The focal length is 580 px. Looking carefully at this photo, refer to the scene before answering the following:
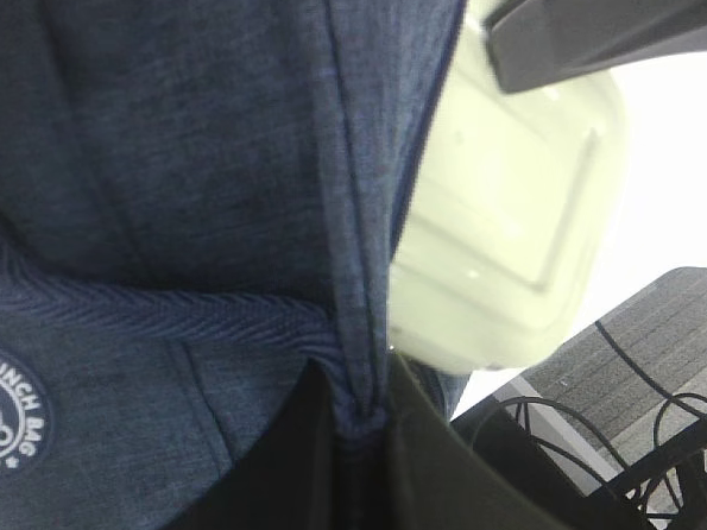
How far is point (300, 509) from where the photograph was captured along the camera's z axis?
0.227 ft

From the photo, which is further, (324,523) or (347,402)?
(347,402)

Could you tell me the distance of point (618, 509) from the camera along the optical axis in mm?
628

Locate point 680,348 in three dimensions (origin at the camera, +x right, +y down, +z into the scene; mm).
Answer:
(839, 214, 1542)

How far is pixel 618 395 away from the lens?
1479 millimetres

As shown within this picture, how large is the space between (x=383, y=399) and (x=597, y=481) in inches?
26.36

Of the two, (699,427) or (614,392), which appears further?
(614,392)

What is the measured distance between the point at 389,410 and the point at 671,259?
0.430 meters

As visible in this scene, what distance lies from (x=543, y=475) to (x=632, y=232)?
0.369m

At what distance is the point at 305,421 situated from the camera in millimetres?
91

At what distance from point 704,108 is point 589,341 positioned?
1.091 meters

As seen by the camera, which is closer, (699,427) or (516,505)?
(516,505)

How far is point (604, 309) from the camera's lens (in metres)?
0.441

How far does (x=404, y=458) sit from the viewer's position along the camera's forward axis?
82mm

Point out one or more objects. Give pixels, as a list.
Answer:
- box [511,225]

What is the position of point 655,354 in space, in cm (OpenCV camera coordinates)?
(76.4, 22.6, 151.8)

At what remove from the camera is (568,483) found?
27.03 inches

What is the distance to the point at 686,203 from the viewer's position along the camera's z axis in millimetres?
453
